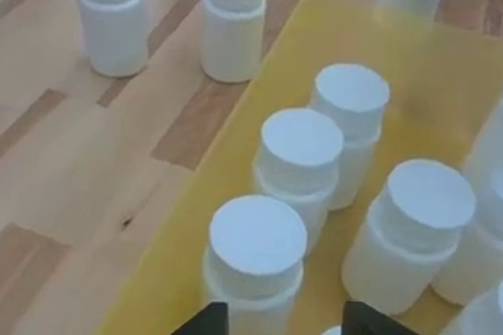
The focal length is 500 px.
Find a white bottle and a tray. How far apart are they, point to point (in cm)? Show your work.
White bottle: pixel (421, 210), depth ~ 19.0 cm
Tray: pixel (441, 64), depth ~ 29.3 cm
Difference across the image ~ 10.5 cm
Depth difference = 29.3 - 19.0 = 10.3 cm
Total distance = sqrt(difference across the image**2 + depth difference**2) = sqrt(10.5**2 + 10.3**2) = 14.7 cm
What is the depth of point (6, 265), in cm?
24.4
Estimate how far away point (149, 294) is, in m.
0.181
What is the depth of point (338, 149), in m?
0.206
